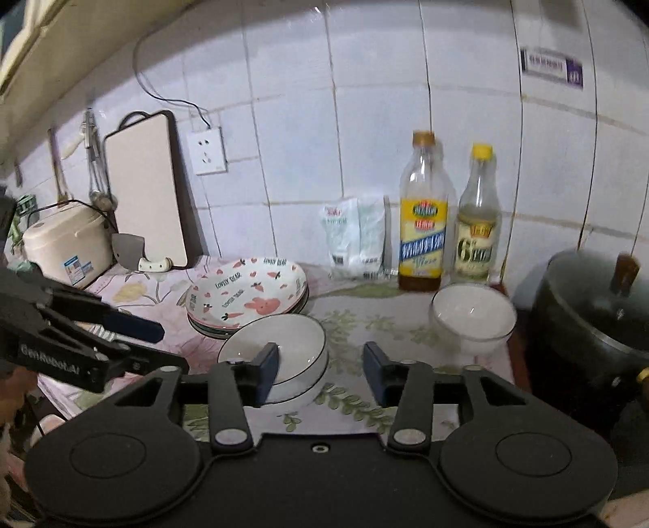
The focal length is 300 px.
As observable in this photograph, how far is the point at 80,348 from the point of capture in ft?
0.359

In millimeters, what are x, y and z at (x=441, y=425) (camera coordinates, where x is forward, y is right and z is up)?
(264, 123, -146)

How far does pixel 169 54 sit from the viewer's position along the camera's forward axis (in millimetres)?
434

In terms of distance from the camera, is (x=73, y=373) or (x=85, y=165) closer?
(x=73, y=373)

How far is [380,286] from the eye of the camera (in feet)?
1.737

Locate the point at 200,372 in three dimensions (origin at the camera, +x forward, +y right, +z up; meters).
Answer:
(0.387, -0.168, -0.128)

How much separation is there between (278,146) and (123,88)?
0.447 meters

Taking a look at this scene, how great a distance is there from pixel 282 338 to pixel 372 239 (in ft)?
0.825

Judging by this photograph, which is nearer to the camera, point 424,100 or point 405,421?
point 405,421

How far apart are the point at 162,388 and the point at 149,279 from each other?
2.174ft

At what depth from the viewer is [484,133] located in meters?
0.388

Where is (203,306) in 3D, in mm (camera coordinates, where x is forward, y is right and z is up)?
(470, -192, -41)

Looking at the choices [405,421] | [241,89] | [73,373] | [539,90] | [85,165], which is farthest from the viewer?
[85,165]

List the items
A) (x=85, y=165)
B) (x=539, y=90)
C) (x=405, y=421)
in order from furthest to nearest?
(x=85, y=165), (x=539, y=90), (x=405, y=421)

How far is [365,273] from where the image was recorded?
533 millimetres

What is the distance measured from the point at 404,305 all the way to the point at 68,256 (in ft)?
2.605

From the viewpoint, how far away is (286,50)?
39.9cm

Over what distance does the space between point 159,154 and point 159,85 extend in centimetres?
15.9

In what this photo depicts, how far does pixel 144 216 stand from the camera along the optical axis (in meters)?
0.626

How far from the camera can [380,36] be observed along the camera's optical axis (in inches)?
13.79

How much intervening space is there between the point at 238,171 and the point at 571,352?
24.75 inches

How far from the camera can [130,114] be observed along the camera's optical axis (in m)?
0.526

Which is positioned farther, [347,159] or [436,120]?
[347,159]
